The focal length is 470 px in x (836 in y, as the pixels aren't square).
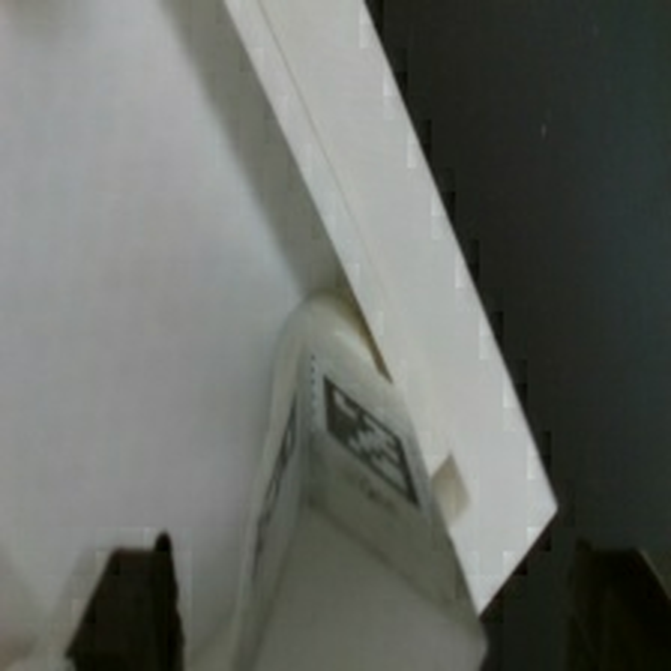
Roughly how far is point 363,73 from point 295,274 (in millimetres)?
47

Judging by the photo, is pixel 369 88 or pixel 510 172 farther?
pixel 510 172

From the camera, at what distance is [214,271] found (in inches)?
5.84

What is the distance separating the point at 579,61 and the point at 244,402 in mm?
123

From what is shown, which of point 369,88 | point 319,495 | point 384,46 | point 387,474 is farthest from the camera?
point 384,46

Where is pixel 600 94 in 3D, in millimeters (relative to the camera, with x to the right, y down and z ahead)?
(83, -42, 152)

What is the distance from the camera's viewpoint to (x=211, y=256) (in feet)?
0.484

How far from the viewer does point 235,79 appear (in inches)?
5.53

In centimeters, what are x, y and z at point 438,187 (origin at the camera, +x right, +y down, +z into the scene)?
(3.1, -2.6, 15.1)

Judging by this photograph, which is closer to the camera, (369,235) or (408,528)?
(408,528)

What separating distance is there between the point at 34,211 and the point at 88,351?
2.8 cm

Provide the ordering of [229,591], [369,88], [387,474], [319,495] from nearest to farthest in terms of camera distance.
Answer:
[319,495]
[387,474]
[369,88]
[229,591]

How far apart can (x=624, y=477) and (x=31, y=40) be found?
21.0cm

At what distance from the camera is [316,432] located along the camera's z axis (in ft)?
0.271

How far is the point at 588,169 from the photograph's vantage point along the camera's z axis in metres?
0.155

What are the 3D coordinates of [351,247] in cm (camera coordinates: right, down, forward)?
(0.3, -1.2, 12.3)

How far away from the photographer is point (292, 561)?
6.7 centimetres

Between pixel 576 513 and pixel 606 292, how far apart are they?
0.153 feet

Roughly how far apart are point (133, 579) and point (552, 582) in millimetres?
155

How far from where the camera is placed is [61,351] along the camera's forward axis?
14.9 centimetres

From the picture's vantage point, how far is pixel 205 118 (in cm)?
14.1

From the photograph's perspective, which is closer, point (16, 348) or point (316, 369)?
point (316, 369)

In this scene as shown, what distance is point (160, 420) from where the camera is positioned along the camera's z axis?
15.4cm
